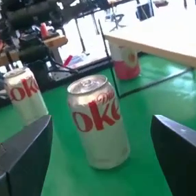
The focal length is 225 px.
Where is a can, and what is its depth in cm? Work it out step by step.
Position in the image: (99, 131)
Edge pixels: (77, 129), (121, 116)
Apparent span = √((121 − 77)² + (129 − 116)²) = 46 px
Physical span ≈ 6.4 cm
Distance from the camera = focal length × physical span / apparent span = 225 × 6.4 / 46 = 31.3 cm
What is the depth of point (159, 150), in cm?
9.7
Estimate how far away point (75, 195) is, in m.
0.314
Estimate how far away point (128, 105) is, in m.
0.511
